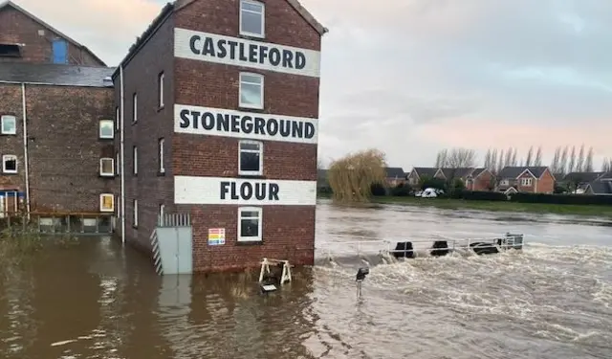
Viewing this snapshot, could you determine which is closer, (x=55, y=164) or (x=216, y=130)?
(x=216, y=130)

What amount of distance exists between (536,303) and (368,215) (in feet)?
106

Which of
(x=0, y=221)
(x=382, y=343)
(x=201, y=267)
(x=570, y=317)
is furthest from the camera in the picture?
(x=0, y=221)

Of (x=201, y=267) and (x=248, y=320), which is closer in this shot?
(x=248, y=320)

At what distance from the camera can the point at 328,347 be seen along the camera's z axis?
9148mm

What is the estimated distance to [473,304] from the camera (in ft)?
42.6

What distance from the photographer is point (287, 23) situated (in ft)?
54.8

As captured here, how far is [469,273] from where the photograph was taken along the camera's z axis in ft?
58.1

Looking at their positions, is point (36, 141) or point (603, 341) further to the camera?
point (36, 141)

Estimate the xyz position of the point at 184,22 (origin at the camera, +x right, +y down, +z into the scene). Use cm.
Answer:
(-399, -513, 1496)

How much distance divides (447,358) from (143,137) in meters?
14.8

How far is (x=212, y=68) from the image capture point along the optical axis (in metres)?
15.5

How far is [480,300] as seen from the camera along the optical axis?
44.6 ft

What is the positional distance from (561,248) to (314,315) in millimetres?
20054

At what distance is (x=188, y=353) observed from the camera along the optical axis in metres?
8.59

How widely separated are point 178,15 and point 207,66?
182 centimetres

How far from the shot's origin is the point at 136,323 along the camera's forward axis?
10.3m

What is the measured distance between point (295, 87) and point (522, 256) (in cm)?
1408

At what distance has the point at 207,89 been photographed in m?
15.5

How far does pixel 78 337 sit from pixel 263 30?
11.5 metres

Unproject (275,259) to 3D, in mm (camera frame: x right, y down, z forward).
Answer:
(-1072, 2858, 16266)

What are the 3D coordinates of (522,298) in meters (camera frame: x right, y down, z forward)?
(6.67, 3.65, 14.09)

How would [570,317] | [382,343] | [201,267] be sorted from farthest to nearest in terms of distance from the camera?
1. [201,267]
2. [570,317]
3. [382,343]
